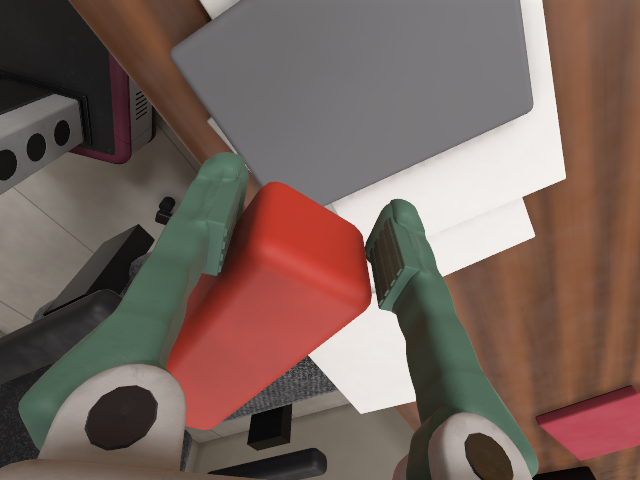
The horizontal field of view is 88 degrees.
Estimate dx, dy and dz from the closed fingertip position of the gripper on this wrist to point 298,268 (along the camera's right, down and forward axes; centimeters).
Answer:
(-0.3, 2.1, -3.4)

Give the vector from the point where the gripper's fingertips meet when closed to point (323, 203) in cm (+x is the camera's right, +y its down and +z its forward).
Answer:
(0.7, -2.1, 15.9)

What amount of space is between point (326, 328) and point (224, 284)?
0.128 ft

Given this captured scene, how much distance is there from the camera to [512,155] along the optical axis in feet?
0.942

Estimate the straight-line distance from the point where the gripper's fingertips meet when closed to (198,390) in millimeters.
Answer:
95

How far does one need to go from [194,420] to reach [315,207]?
12.9 centimetres

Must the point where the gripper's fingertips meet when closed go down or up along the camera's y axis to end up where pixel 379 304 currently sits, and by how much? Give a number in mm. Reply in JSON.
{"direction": "down", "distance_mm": 35}

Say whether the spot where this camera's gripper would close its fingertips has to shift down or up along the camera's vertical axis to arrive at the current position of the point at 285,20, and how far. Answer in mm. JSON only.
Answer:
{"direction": "up", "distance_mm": 129}

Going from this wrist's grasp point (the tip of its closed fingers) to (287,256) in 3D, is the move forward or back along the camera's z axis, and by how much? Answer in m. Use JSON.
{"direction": "back", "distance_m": 0.035}

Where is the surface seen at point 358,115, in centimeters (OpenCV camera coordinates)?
(2.9, -9.4, 24.8)

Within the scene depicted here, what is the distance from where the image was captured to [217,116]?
24.8cm

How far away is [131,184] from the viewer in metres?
1.141

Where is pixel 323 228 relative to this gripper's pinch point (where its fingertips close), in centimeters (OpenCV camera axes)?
(0.5, 0.8, -1.5)

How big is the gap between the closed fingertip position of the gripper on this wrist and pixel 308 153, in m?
0.143

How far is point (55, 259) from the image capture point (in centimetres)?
134.1

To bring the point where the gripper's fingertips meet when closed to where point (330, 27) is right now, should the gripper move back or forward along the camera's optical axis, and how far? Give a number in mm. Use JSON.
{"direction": "forward", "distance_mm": 79}

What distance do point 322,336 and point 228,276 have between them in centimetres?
4.1

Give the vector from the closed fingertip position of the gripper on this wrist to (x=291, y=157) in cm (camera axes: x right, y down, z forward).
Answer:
(-2.0, -5.5, 13.3)

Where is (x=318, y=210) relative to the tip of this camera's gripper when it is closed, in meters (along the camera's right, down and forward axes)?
(0.003, 0.001, -0.009)

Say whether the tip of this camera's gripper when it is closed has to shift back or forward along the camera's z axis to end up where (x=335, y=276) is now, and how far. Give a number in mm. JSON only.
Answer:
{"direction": "back", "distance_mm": 28}
